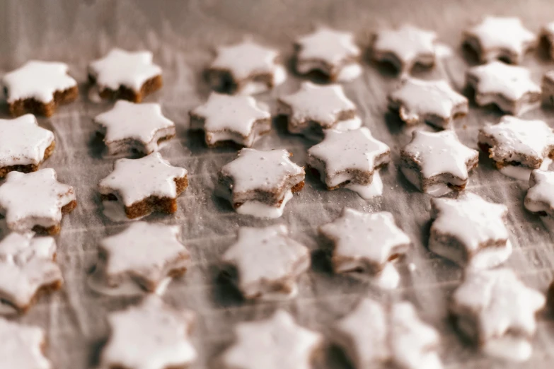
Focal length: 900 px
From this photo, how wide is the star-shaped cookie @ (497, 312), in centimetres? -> Something like 4.6 cm.
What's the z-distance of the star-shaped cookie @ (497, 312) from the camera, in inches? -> The depth is 15.8 in.
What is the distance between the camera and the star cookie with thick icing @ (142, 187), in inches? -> 17.6 in.
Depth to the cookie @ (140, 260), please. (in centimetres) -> It's 41.8 cm away.
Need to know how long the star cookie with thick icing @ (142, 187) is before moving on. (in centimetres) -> 4.4 cm end to end.
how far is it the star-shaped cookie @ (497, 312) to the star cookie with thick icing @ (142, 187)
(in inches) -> That's roughly 7.1 in.
